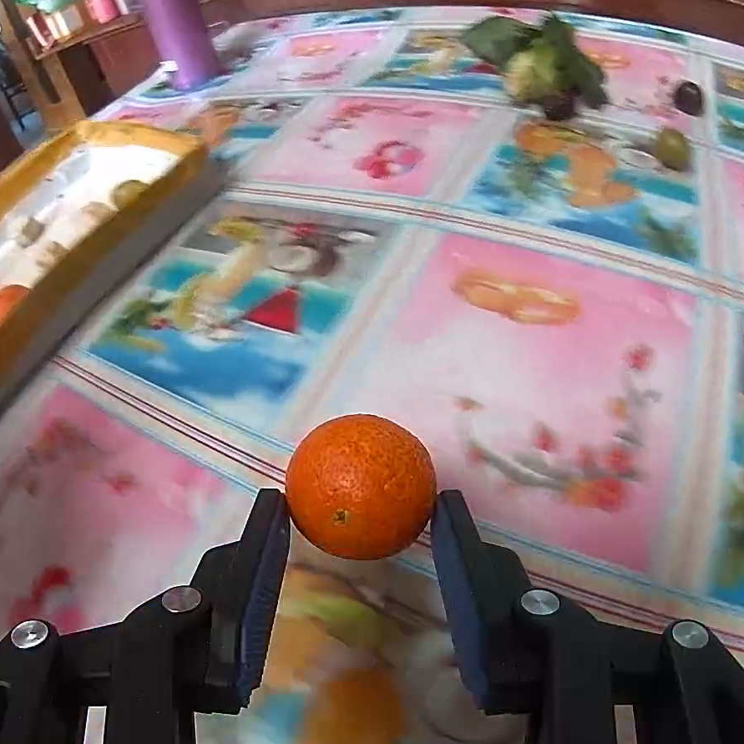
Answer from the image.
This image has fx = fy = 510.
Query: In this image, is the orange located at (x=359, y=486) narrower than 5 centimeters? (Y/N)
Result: Y
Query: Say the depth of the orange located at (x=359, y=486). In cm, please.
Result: Maybe 11.0 centimeters.
